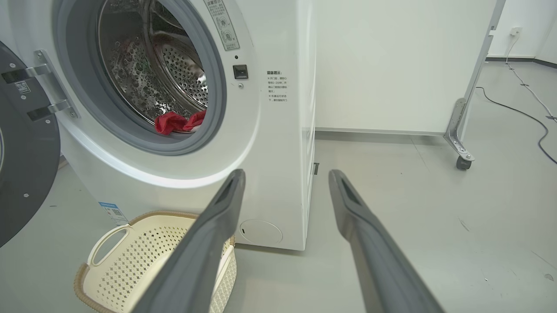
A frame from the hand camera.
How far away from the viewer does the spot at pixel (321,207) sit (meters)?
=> Depth: 0.703 m.
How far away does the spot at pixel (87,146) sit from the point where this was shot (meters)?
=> Looks like 0.463 m.
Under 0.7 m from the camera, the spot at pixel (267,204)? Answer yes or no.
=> yes
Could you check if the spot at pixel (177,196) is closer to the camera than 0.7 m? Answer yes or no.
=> yes
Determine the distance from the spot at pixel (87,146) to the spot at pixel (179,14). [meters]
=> It's about 0.371 m.
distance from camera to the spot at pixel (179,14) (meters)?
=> Its depth is about 0.294 m.
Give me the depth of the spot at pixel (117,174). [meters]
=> Looks like 0.490 m.
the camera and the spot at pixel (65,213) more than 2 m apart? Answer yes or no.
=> no
